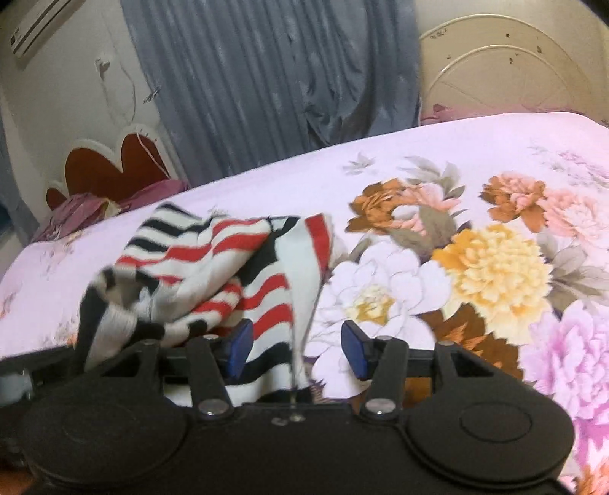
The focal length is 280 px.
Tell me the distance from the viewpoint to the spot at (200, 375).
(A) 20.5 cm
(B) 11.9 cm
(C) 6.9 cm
C
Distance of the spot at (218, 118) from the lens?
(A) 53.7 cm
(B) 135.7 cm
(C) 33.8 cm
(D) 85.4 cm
B
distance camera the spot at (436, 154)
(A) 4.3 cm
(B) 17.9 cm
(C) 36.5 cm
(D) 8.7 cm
C
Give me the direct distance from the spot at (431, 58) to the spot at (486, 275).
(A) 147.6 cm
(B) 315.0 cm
A
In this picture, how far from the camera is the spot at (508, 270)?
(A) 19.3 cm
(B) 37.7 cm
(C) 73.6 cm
A
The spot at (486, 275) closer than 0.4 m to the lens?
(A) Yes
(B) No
A
